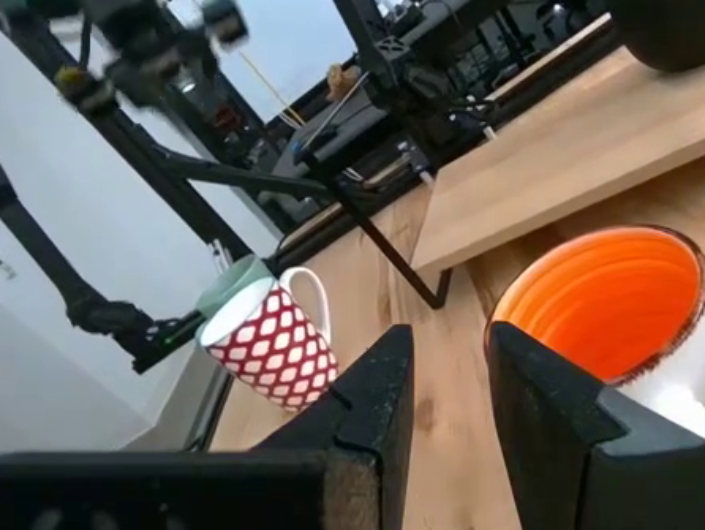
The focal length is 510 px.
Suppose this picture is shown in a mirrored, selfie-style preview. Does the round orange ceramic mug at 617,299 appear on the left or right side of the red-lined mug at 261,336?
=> left
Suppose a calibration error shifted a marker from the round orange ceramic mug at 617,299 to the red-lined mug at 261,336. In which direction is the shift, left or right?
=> left
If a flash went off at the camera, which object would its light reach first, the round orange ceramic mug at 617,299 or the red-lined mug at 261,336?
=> the round orange ceramic mug
